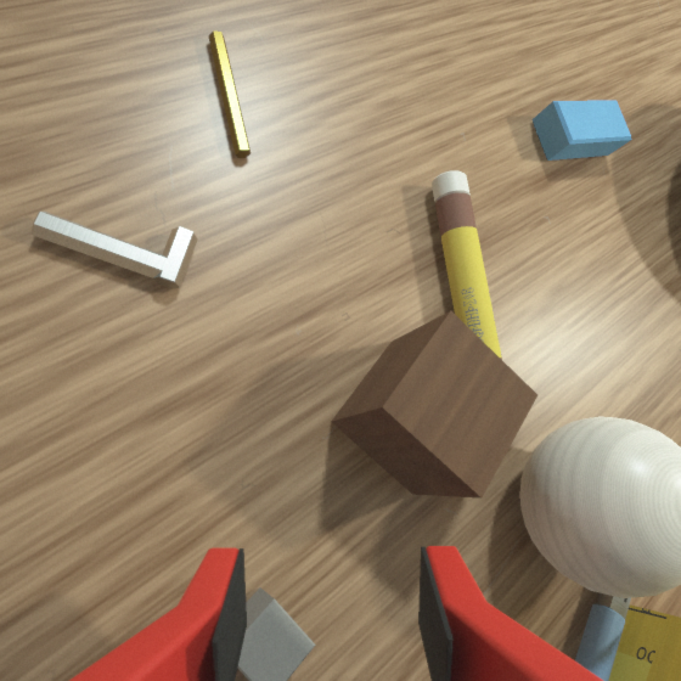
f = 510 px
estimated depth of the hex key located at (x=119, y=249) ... 15.2 cm.
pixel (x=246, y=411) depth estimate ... 16.1 cm.
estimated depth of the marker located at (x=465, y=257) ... 19.4 cm.
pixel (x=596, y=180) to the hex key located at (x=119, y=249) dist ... 22.4 cm.
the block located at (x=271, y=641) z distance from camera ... 13.3 cm.
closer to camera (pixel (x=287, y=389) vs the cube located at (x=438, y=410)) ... The cube located at (x=438, y=410).
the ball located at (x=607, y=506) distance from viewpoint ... 14.7 cm.
